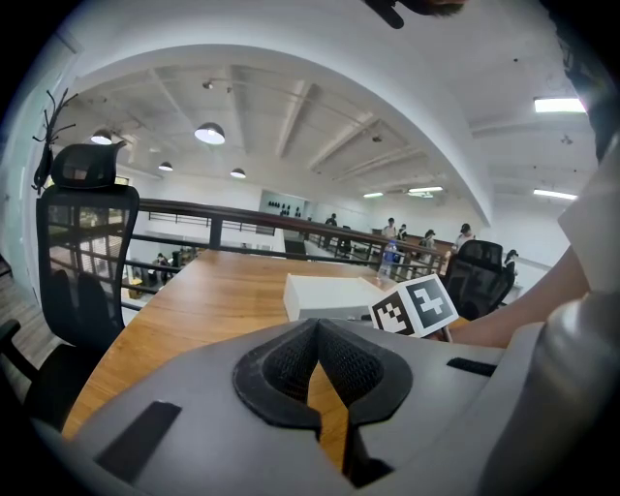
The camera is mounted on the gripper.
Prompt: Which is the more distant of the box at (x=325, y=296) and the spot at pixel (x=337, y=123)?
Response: The spot at pixel (x=337, y=123).

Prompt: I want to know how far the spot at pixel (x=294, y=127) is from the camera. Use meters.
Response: 3.468 meters.

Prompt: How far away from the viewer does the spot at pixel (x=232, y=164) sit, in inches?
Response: 184.2 inches.

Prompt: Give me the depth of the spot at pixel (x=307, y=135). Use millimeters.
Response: 3766 millimeters.

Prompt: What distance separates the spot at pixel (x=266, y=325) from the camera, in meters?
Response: 0.276 meters.

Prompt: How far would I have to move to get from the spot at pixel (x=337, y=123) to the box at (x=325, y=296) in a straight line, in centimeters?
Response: 424.5 centimeters.

